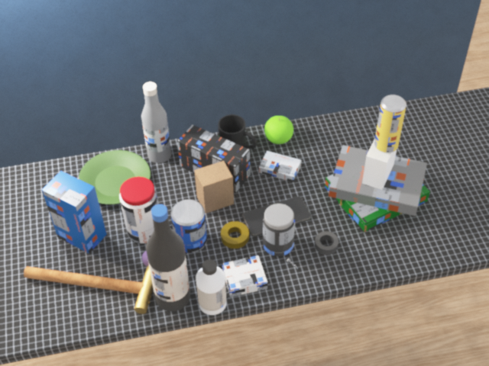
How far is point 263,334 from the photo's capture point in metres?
2.563

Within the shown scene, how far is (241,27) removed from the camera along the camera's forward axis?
2.043 metres

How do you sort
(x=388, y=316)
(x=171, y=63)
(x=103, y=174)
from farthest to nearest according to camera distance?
(x=388, y=316) → (x=171, y=63) → (x=103, y=174)

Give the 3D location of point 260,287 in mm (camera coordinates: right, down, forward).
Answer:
(36, 227, 1668)

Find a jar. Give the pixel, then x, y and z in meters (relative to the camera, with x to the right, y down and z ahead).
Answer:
(138,207), at (-0.229, 0.054, 1.664)

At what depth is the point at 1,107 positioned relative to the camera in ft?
6.802

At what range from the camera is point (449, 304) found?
2.626 metres

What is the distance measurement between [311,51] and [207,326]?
3.297 feet

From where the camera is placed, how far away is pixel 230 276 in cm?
166.9

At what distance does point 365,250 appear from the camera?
1.743 metres

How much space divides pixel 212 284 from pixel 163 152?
0.465 meters

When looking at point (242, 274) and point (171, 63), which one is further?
point (171, 63)

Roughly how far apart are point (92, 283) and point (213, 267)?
30.0cm

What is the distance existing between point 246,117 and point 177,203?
2.195 feet

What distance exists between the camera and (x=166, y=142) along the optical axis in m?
1.887

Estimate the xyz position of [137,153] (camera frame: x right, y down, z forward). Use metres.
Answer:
(-0.273, -0.075, 1.950)

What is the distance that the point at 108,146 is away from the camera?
2270mm

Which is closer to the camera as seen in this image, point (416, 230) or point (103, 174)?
point (416, 230)
